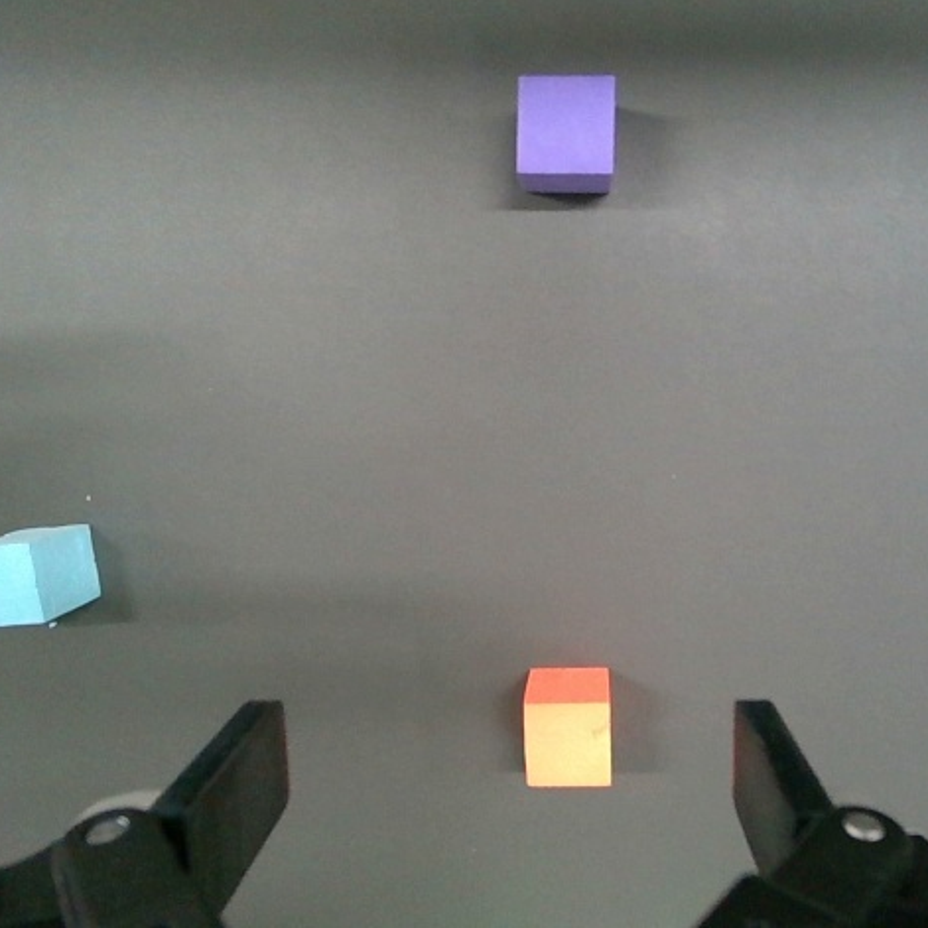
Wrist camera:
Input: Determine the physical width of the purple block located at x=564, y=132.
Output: 6.3 centimetres.
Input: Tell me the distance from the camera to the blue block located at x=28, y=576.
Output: 53.7 centimetres.
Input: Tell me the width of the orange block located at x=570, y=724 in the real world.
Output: 6.2 centimetres.
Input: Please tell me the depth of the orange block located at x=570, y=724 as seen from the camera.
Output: 53.4 centimetres.
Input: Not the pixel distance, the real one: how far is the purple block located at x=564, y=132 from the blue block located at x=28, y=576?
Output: 48.1 centimetres.
